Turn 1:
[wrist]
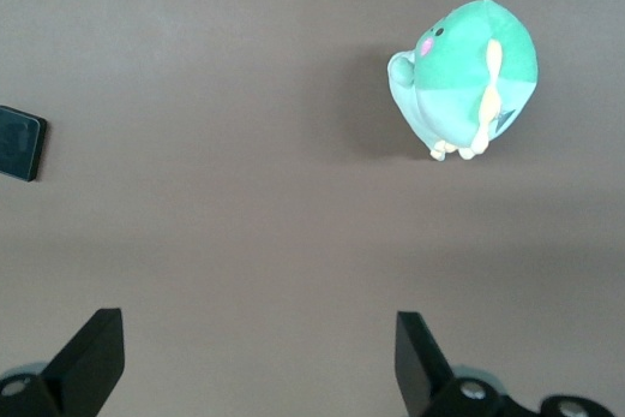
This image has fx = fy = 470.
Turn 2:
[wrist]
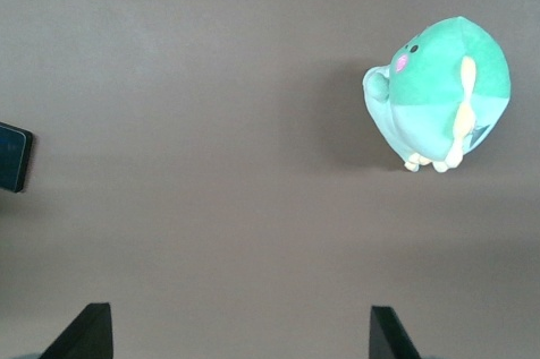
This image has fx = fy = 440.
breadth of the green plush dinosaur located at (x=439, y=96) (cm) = 11
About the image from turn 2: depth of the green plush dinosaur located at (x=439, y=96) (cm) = 37
